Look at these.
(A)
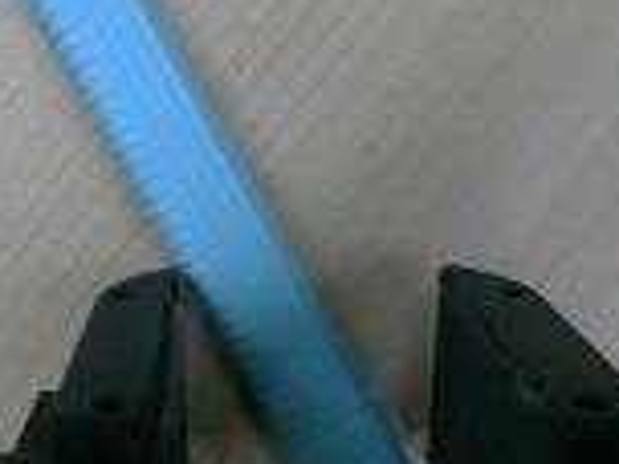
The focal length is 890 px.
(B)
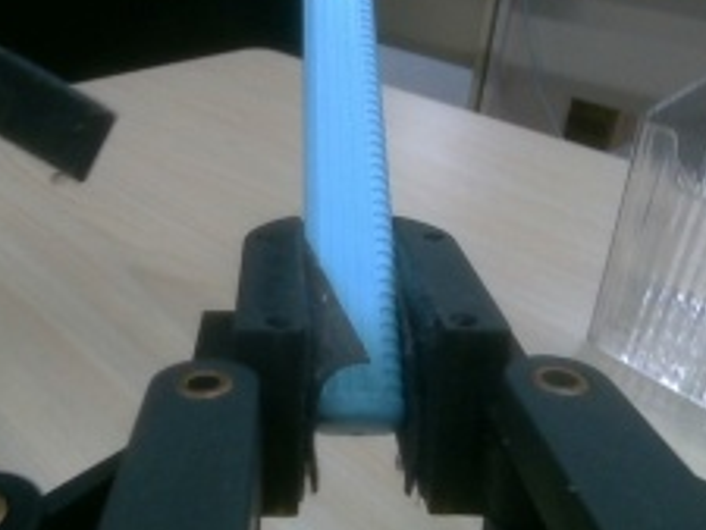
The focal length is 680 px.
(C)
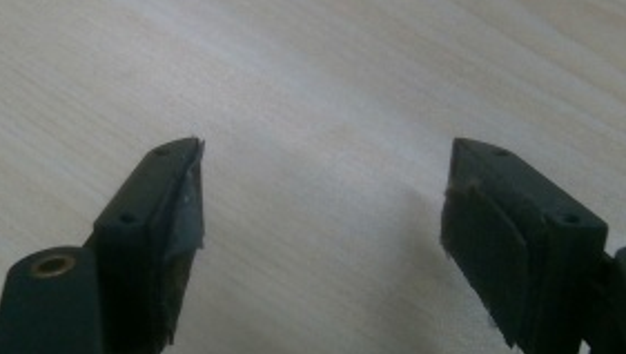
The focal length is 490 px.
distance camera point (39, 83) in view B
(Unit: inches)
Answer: 7.3
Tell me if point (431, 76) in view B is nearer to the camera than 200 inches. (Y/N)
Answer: Y
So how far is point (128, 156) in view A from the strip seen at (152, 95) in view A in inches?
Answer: 0.3
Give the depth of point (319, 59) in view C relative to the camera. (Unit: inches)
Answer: 5.3
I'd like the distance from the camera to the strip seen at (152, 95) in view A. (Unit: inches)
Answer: 3.9
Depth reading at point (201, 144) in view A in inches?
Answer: 3.9
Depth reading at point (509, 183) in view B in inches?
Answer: 18.2
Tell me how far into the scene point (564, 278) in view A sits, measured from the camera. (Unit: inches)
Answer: 4.5
